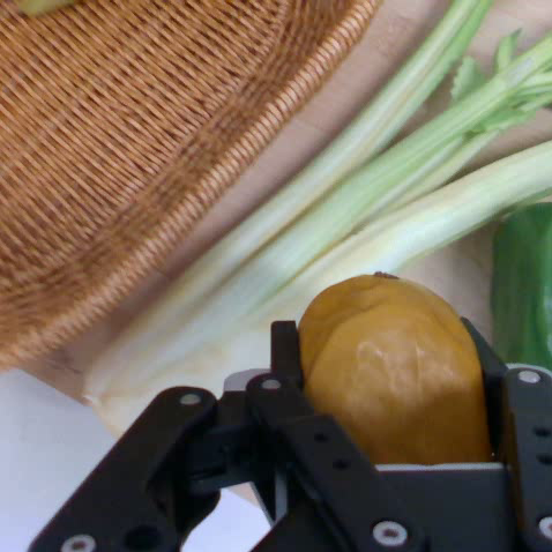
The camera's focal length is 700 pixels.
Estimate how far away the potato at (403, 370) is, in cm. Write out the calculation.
Actual span: about 3.9 cm
Edges: (305, 383), (478, 361)
Span in the image = sqrt((478 - 305)^2 + (383 - 361)^2) = 174 px
Depth = focal length * actual span / span in the image = 700 * 3.9 / 174 = 15.7 cm
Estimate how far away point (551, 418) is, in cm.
12.3
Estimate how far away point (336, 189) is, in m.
0.30
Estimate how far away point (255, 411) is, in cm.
13.8
